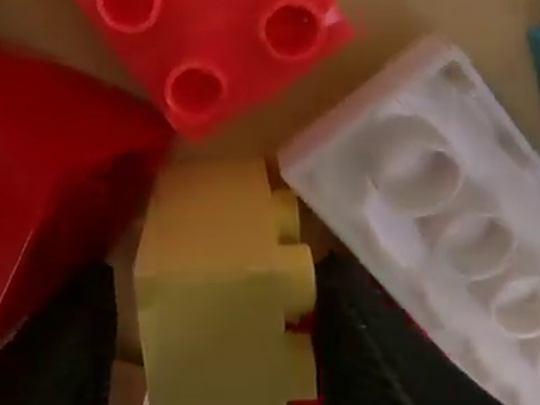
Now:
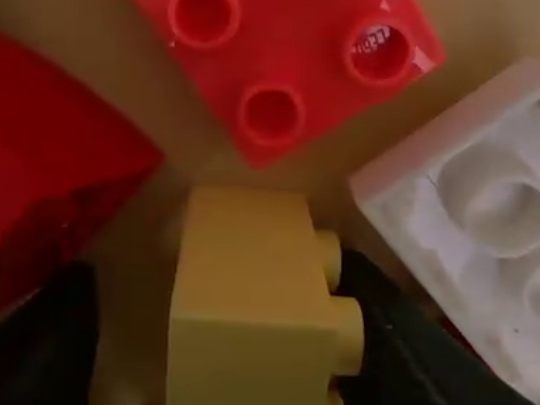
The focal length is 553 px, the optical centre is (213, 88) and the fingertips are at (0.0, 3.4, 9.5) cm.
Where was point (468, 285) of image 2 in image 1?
[391, 244]
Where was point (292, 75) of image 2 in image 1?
[214, 54]
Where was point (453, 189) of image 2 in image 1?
[371, 156]
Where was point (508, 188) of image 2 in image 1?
[419, 153]
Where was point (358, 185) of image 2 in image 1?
[284, 156]
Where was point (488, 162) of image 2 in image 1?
[399, 130]
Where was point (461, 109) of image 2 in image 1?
[372, 82]
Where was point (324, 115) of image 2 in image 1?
[245, 89]
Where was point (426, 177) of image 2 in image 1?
[345, 146]
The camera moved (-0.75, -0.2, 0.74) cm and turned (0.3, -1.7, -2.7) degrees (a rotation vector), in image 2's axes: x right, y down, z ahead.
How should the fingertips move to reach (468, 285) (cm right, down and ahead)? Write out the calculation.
Same point in image 1: (391, 244)
Lens distortion: small
With the camera's turn undone = (391, 244) rotated by (-0.3, 1.7, 2.7) degrees = (402, 257)
Shift in x = 402 - 468 = -66 px
Pixels from centre = 402 - 213 = 189 px
Depth = (focal length * move right - pixels from centre * move ahead) / shift = (553 * (-0.75) - 189 * 0.74) / (-66) = (-414.75 - 139.86) / (-66) = -554.61 / (-66) = 8.4 cm
Right of the camera = (x - centre x) * depth / focal length = (468 - 213) * 8.4 / 553 = 3.9 cm
Down from the camera = (y - centre y) * depth / focal length = (285 - 88) * 8.4 / 553 = 3.0 cm
From the fingertips = (right, down, depth) - fingertips = (3.9, 3.0, 8.4) - (0.0, 3.4, 9.5) = (3.9, -0.4, -1.1) cm
Between the fingers? maybe
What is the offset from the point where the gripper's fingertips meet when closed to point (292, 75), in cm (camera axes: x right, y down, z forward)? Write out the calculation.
Same point in image 1: (214, 54)
Lens distortion: small
With the camera's turn undone = (214, 54) rotated by (-0.3, 1.7, 2.7) degrees = (232, 57)
Shift in x = 232 - 292 = -60 px
Pixels from centre = 232 - 213 = 19 px
Depth = (focal length * move right - pixels from centre * move ahead) / shift = (553 * (-0.75) - 19 * 0.74) / (-60) = (-414.75 - 14.06) / (-60) = -428.81 / (-60) = 7.1 cm
Right of the camera = (x - centre x) * depth / focal length = (292 - 213) * 7.1 / 553 = 1.0 cm
Down from the camera = (y - centre y) * depth / focal length = (75 - 88) * 7.1 / 553 = -0.2 cm
From the fingertips = (right, down, depth) - fingertips = (1.0, -0.2, 7.1) - (0.0, 3.4, 9.5) = (1.0, -3.6, -2.4) cm
Between the fingers? no
